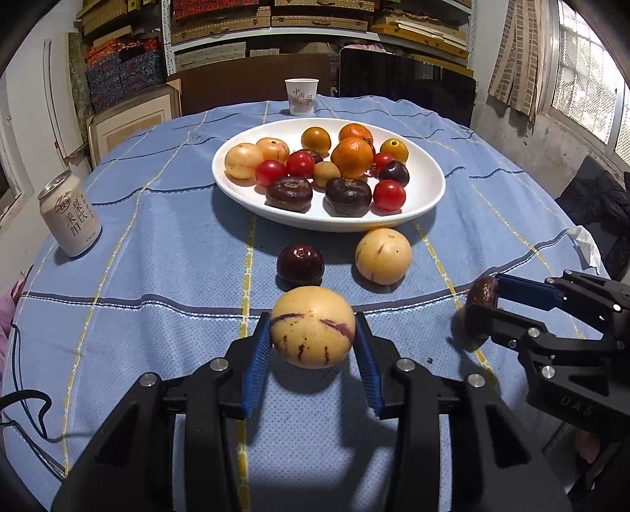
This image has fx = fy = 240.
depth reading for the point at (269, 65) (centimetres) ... 95.7
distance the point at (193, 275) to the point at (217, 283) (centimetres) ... 2.3
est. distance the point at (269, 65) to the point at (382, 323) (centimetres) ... 135.6
